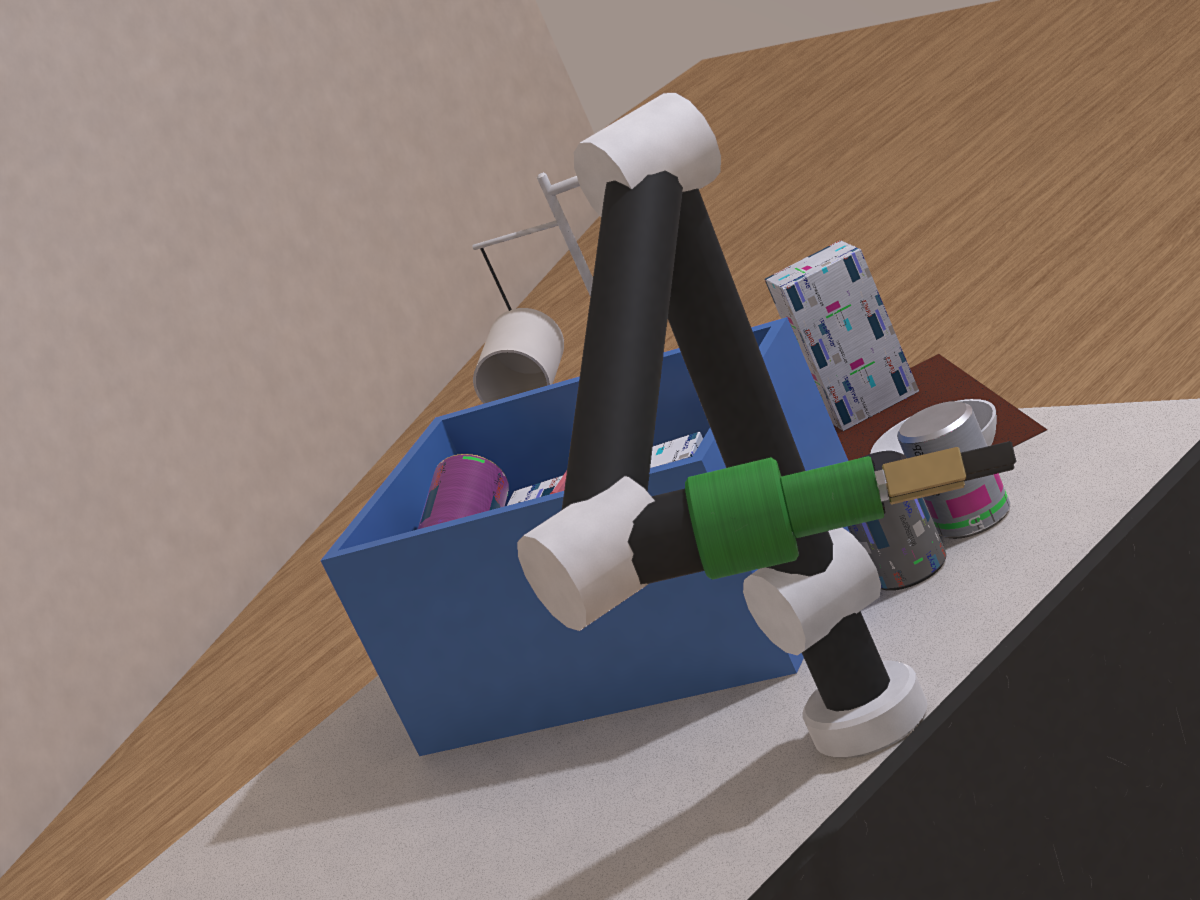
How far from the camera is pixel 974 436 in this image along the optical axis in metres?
2.466

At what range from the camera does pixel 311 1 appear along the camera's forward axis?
6.657 m

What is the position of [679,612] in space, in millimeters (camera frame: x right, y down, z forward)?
(71, 145, 2389)

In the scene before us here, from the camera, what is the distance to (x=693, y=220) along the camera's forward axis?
2033 mm

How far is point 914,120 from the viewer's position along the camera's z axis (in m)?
7.234

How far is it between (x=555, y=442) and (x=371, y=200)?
4.092m

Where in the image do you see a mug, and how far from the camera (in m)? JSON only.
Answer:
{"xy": [518, 355], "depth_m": 2.918}

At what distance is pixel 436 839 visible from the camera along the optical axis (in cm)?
238.2

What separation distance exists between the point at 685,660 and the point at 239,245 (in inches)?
155.20

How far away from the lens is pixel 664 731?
2.388 m

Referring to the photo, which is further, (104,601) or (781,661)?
(104,601)

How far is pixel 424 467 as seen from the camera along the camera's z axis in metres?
2.668

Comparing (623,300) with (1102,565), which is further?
(1102,565)

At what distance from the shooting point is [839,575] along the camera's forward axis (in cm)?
215.9

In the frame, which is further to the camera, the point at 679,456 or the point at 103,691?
the point at 103,691

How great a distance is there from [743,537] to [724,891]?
394 mm

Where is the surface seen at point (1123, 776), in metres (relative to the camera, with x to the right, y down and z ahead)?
(0.411, 0.256, 2.105)

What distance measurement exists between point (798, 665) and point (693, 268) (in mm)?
489
